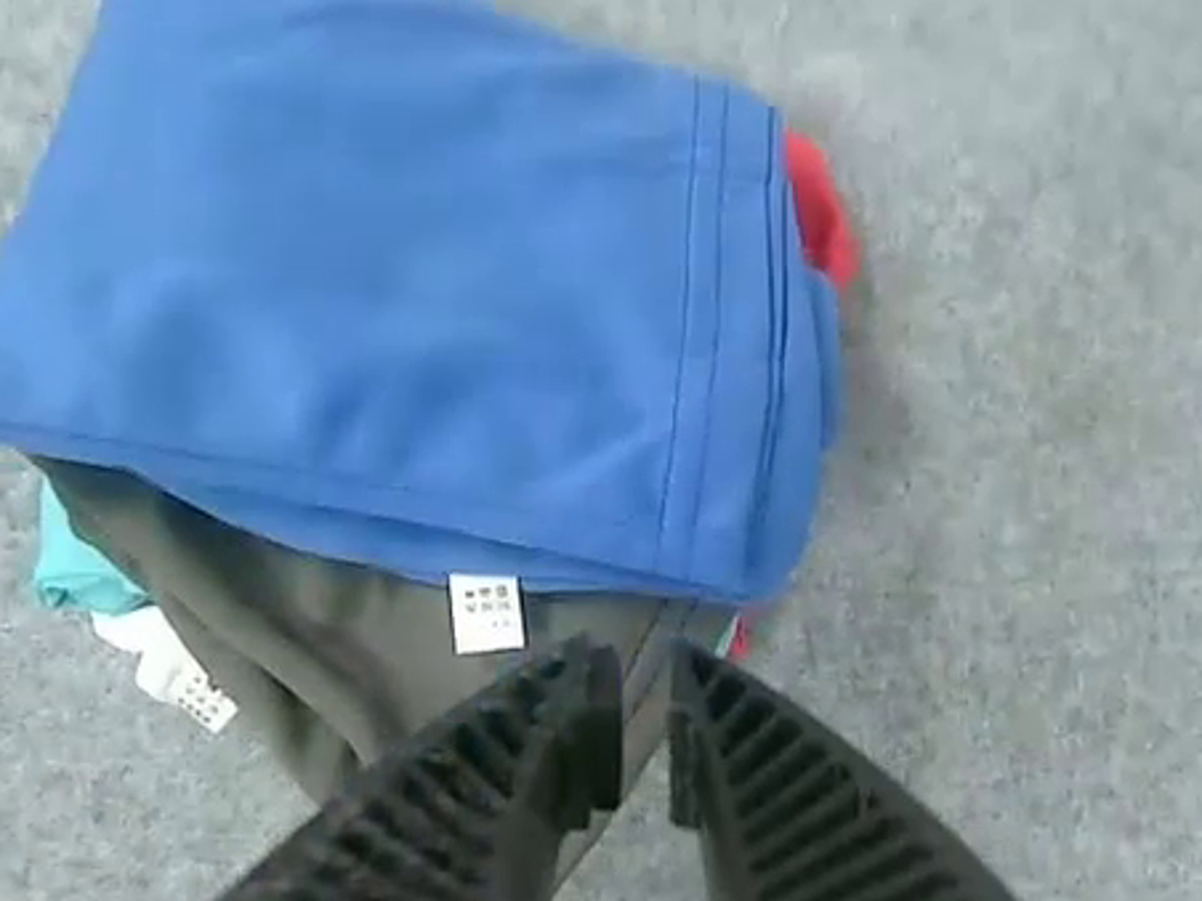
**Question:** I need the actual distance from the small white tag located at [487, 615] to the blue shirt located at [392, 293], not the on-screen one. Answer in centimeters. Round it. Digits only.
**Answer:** 7

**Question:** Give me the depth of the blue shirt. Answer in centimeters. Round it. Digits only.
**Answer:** 25

